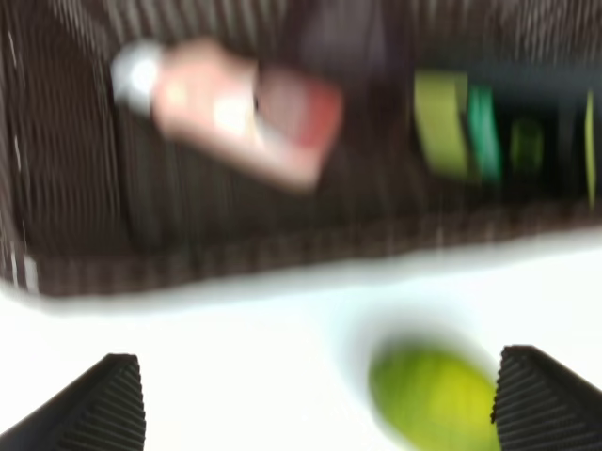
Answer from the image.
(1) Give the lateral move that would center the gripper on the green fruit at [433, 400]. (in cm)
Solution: right 5.3
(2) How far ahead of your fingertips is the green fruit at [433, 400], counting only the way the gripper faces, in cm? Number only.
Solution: 9.9
